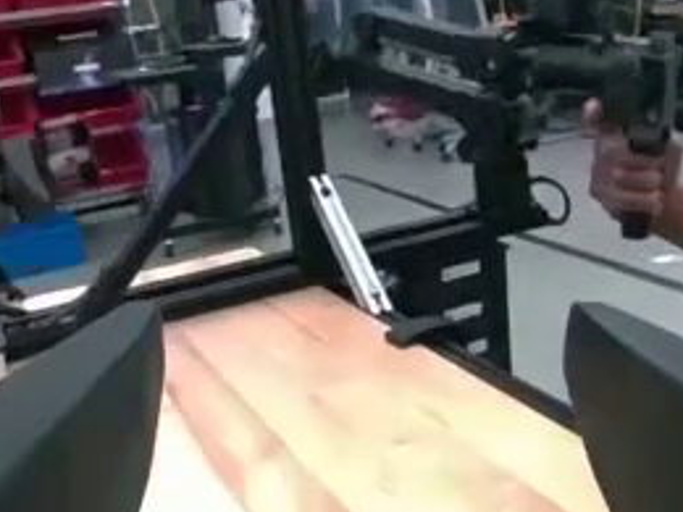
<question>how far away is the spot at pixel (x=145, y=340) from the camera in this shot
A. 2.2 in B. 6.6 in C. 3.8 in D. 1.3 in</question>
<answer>C</answer>
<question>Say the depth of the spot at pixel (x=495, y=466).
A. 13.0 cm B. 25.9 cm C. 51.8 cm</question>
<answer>C</answer>
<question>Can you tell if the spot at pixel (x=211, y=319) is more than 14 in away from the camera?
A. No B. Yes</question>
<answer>B</answer>
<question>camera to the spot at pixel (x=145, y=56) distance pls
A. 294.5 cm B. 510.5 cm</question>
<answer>B</answer>
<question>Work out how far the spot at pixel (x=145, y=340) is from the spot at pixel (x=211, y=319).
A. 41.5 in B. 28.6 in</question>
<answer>B</answer>
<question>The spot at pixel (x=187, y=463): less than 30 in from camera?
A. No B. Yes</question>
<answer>B</answer>
